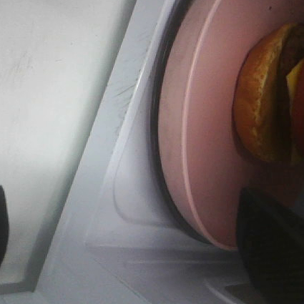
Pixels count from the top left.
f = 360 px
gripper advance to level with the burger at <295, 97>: 5 in
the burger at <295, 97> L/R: right
